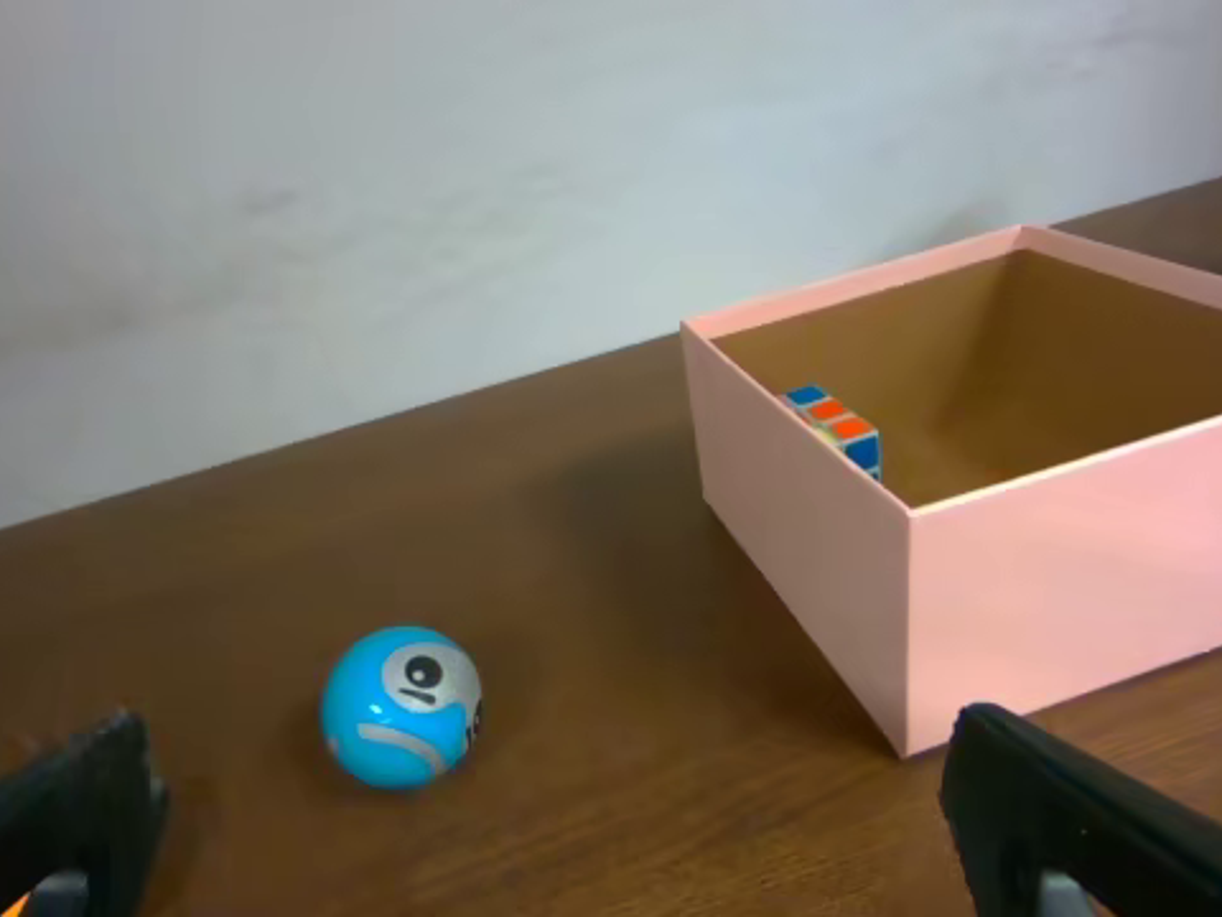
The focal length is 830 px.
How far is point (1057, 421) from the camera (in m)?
0.410
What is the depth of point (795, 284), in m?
0.651
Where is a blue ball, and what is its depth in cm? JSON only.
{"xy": [400, 709], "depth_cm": 28.5}
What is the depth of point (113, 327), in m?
0.550
